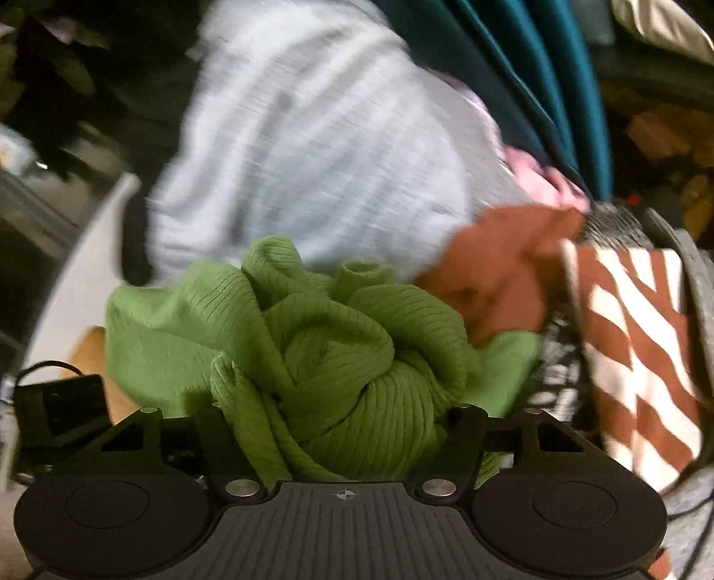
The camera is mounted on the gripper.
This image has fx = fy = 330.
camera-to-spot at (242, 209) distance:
19 centimeters
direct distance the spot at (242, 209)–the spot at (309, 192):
4 centimeters
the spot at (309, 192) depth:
19 centimeters
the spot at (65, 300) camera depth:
117 centimeters
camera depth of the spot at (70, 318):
120 centimeters
